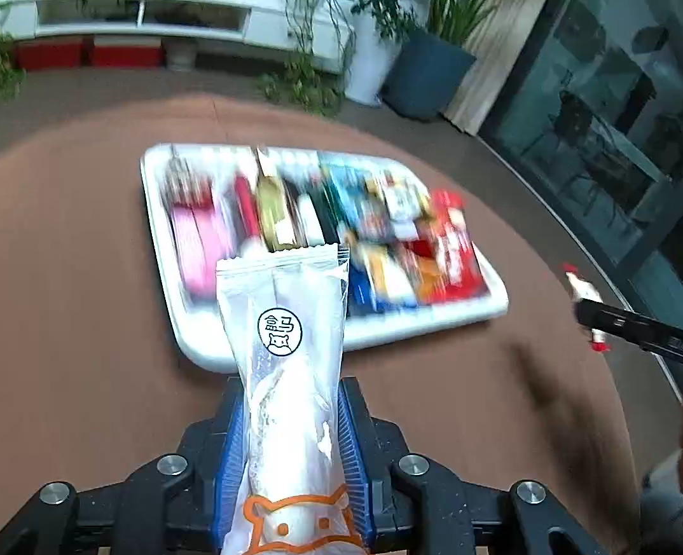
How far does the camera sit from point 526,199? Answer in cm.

216.4 cm

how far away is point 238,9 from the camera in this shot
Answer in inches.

60.7 in

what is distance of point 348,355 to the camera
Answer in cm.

25.4 cm

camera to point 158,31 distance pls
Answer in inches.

54.7 in

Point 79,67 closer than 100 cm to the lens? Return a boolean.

false

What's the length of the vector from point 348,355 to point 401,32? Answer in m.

2.077 m

